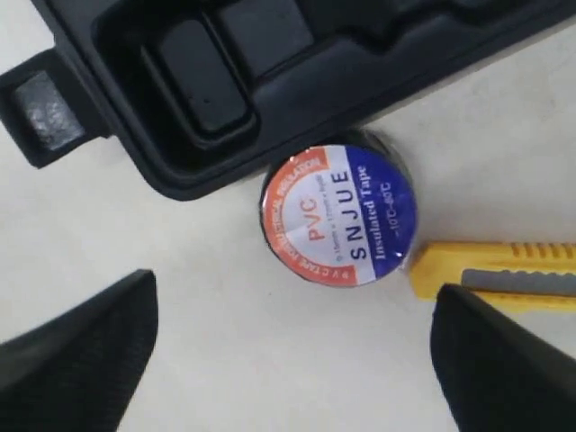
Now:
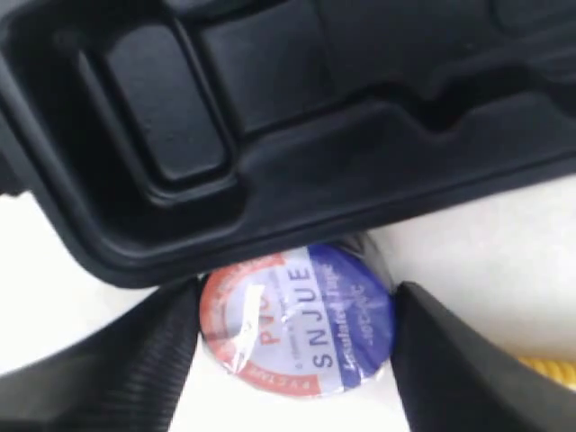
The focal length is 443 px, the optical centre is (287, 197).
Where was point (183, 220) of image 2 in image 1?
[219, 152]
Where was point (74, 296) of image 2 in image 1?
[148, 240]
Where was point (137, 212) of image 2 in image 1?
[188, 156]
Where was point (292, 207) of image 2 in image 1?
[290, 123]
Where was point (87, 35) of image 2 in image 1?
[146, 32]
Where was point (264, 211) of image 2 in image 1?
[271, 130]
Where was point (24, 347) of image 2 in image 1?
hidden
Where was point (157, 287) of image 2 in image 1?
[205, 200]
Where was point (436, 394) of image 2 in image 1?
on the gripper
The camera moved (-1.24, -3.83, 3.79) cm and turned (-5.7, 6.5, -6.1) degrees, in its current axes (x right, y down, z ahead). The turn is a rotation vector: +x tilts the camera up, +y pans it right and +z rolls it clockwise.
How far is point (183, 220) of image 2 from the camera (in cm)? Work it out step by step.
Same point in image 1: (219, 152)
Lens distortion: small
With the camera's turn undone = (219, 152) rotated by (5.7, -6.5, 6.1) degrees = (173, 95)
Shift in y = 95 - 220 = -125 px
Pixels from centre = 95 - 197 = -102 px
Depth = (focal length * move down - pixels from centre * move ahead) / shift = (443 * (-3.83) - (-102) * 3.79) / (-125) = (-1696.69 - (-386.58)) / (-125) = -1310.11 / (-125) = 10.5 cm
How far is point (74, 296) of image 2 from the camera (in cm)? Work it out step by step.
Same point in image 1: (148, 240)
Lens distortion: small
With the camera's turn undone = (148, 240) rotated by (5.7, -6.5, 6.1) degrees = (89, 178)
Shift in y = 178 - 296 = -118 px
Pixels from centre = 178 - 197 = -19 px
Depth = (focal length * move down - pixels from centre * move ahead) / shift = (443 * (-3.83) - (-19) * 3.79) / (-118) = (-1696.69 - (-72.01)) / (-118) = -1624.68 / (-118) = 13.8 cm
